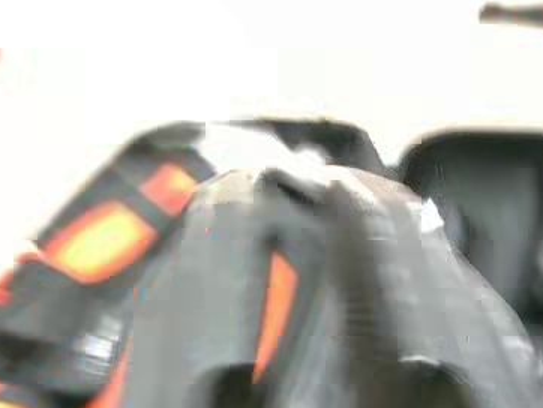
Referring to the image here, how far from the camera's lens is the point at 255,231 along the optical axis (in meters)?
0.07

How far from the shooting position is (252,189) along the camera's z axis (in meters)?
0.07

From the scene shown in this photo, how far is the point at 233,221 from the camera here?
7.0 centimetres

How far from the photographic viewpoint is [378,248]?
6.7 cm

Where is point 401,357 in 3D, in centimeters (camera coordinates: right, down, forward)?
(1.3, 1.6, 6.0)

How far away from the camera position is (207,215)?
0.07 meters

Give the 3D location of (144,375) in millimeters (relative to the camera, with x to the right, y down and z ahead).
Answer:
(-12, 16, 57)

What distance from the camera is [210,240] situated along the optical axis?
0.221ft

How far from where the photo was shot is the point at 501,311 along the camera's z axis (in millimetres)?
63

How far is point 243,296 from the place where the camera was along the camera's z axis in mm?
62

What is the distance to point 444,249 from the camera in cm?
6.9

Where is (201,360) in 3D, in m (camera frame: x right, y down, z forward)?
(-0.007, 0.015, 0.057)
